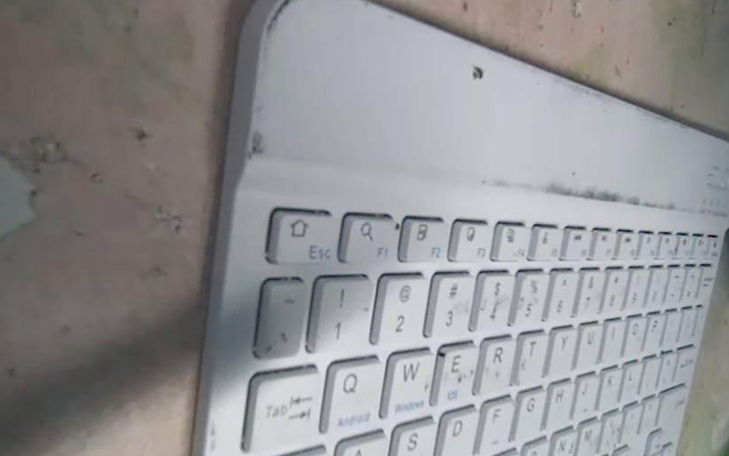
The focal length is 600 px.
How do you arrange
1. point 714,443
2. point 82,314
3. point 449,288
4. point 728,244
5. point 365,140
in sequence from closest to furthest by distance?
point 82,314 → point 365,140 → point 449,288 → point 728,244 → point 714,443

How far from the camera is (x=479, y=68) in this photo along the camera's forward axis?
129 millimetres

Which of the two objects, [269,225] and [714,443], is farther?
[714,443]

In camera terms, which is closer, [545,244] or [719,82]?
[545,244]

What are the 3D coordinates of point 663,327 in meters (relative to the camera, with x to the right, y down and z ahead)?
(0.113, 0.036, 0.227)

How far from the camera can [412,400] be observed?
13.3 centimetres

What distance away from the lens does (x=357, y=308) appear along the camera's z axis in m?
0.12

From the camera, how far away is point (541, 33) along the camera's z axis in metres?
0.15

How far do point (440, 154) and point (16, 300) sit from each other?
3.14 inches

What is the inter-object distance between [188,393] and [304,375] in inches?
0.82

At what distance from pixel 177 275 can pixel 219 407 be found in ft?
0.08

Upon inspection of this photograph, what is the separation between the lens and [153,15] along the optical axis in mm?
86

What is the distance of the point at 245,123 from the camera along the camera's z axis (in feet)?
0.32

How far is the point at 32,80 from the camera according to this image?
78 millimetres

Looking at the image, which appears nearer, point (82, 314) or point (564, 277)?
point (82, 314)

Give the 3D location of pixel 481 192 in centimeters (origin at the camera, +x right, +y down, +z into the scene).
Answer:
(2.6, -0.7, 13.6)

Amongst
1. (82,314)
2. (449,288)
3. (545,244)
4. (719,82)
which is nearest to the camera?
(82,314)

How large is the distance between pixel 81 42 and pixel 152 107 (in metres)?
0.01

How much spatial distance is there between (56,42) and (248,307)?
0.156 ft

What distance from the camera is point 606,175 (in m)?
0.17

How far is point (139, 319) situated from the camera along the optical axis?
0.10 meters

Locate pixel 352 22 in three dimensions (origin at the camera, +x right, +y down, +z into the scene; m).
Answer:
(-0.002, -0.034, 0.105)
